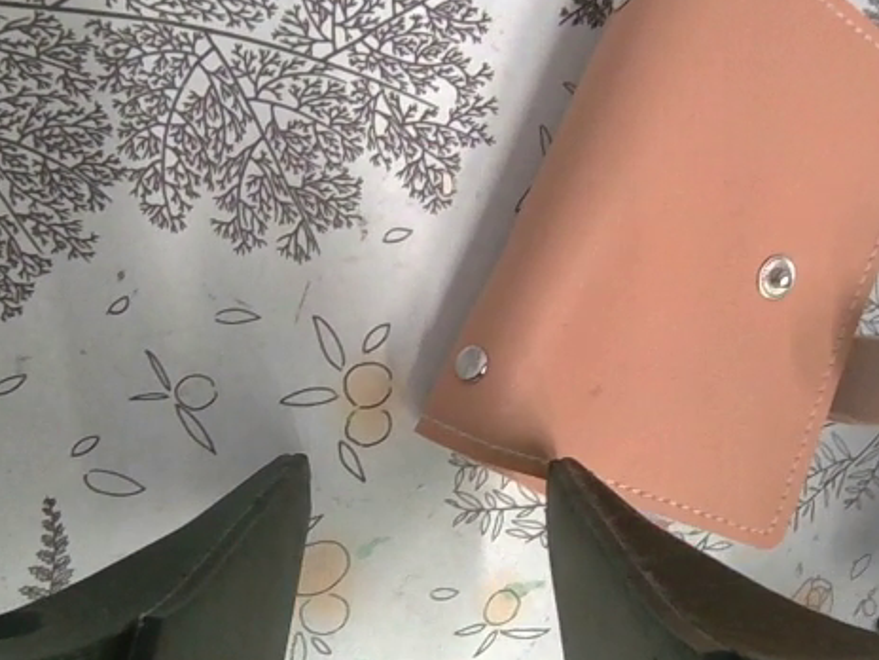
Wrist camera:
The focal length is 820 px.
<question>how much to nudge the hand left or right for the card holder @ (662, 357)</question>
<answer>4 centimeters to the right.</answer>
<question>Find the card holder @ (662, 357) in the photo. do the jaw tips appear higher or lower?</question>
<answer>Lower.</answer>
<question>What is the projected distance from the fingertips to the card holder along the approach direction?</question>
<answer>2 centimeters.</answer>
